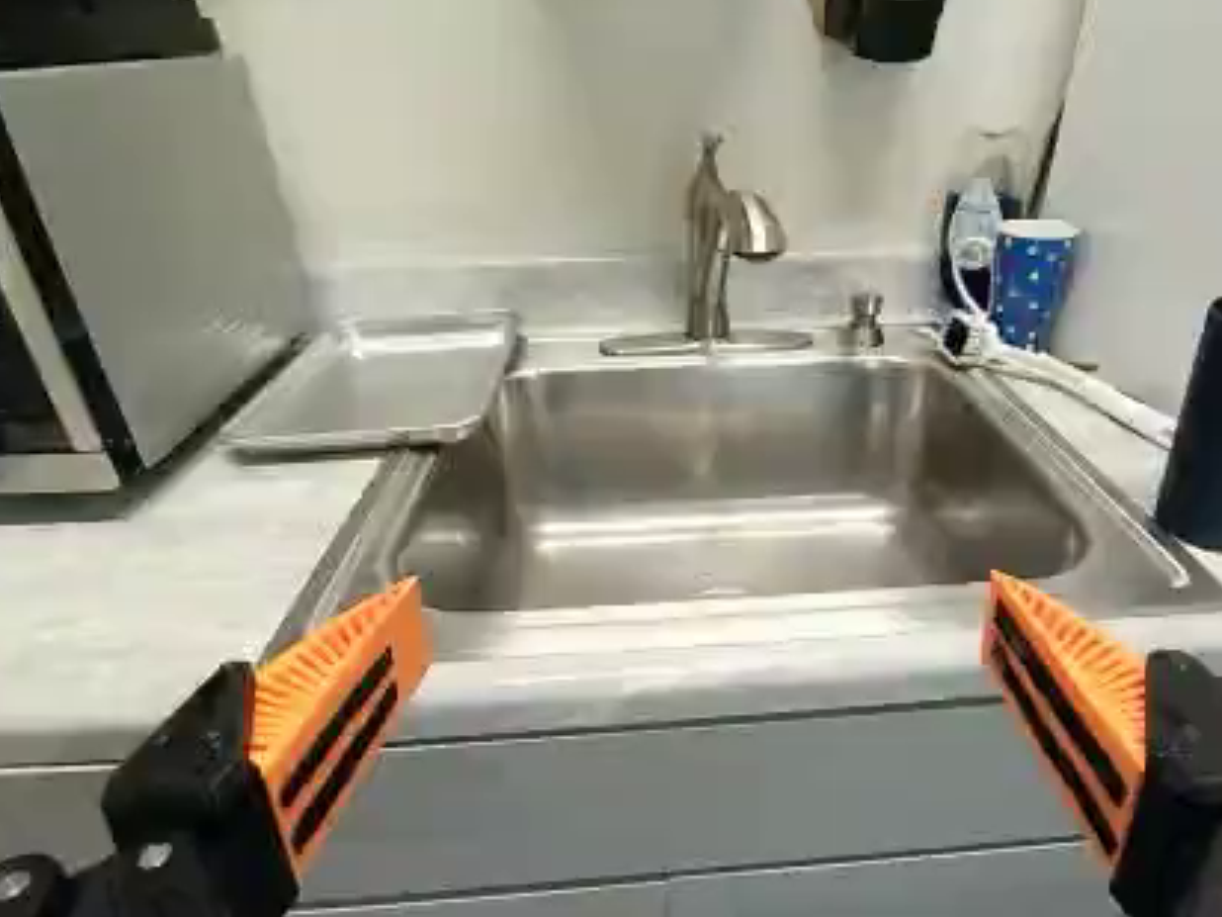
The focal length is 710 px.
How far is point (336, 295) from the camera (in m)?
0.882
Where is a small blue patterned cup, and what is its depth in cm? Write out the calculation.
Location: (1036, 253)
Edge pixels: (995, 272), (1067, 290)
Size in the image = √((1067 − 995)² + (290 − 272)²) = 74 px
Actual size ≈ 8.0 cm
Distance from the camera = focal length × actual size ÷ size in the image = 710 × 8.0 ÷ 74 = 76.8 cm
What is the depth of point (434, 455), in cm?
64.7
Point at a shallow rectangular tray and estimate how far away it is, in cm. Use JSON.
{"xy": [384, 381], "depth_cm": 77.2}
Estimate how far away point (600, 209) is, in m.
0.886
